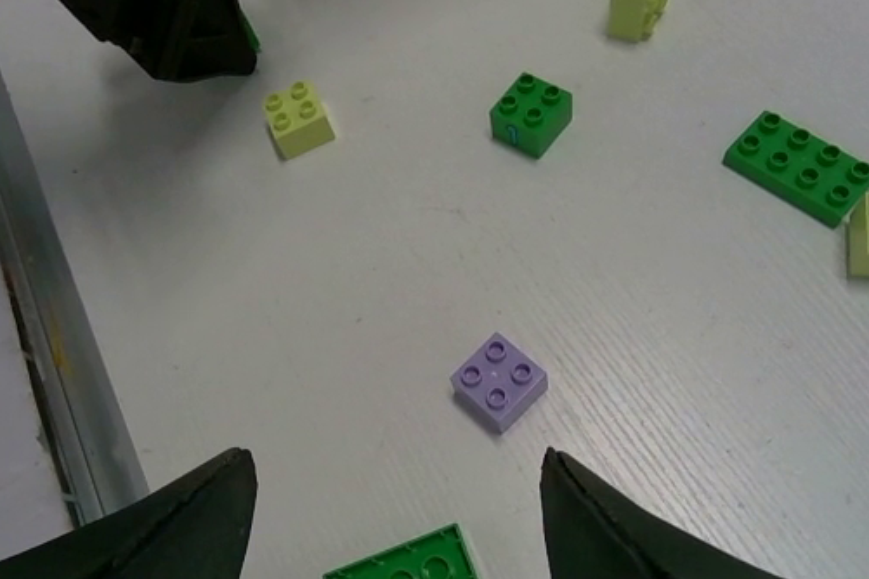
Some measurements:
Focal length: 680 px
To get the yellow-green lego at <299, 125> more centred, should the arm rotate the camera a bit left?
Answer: yes
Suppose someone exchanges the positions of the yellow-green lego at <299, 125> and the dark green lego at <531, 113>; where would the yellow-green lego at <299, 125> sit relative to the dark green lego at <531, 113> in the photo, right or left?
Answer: right
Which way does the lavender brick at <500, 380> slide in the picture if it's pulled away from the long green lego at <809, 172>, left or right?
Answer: left
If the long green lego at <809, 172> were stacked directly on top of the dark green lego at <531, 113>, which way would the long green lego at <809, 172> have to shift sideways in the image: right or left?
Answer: left
